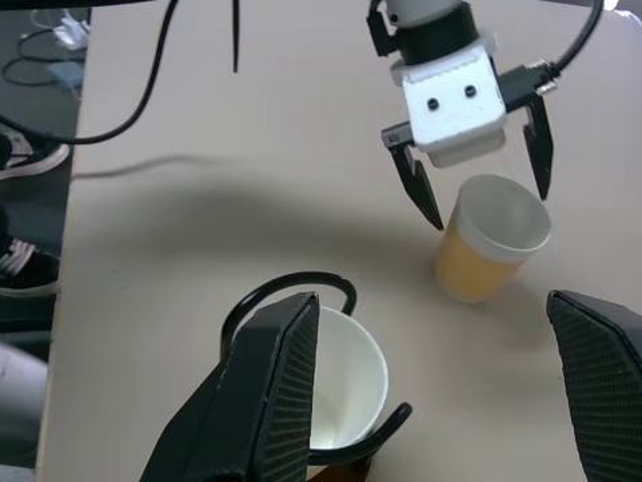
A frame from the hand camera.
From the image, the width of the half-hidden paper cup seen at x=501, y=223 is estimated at 6.0 centimetres.
